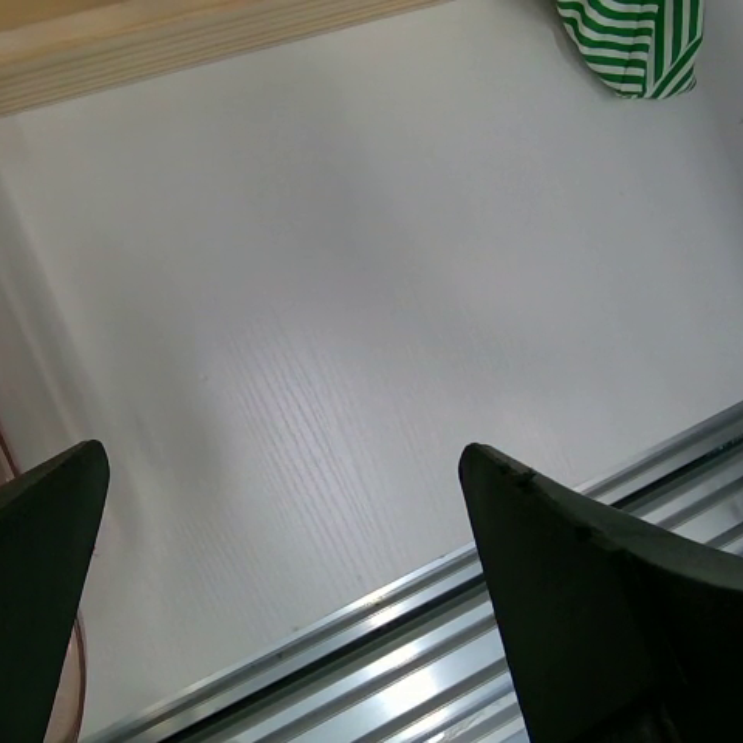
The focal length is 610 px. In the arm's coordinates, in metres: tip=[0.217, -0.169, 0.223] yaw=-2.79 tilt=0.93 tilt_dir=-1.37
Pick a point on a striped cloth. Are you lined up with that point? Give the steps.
Striped cloth: at (640, 45)
Going straight down, the gripper lands at: (219, 426)
Error right in the picture ~ 0.269 m
Error up in the picture ~ 0.253 m
Picture right, in the arm's axes = (cos(yaw), sin(yaw)) = (cos(-2.79), sin(-2.79)) = (-0.939, -0.344)
Picture up, in the arm's axes = (-sin(yaw), cos(yaw)) = (0.344, -0.939)
Move = error right * picture right + error up * picture up = 0.269 * (-0.939, -0.344) + 0.253 * (0.344, -0.939) = (-0.166, -0.330) m
Target = tip + move = (0.217, -0.169) + (-0.166, -0.330) = (0.051, -0.499) m
Length of the move = sqrt((-0.166)**2 + (-0.330)**2) = 0.369 m
Lined up (within 0.02 m)? 0.369 >= 0.02, so no
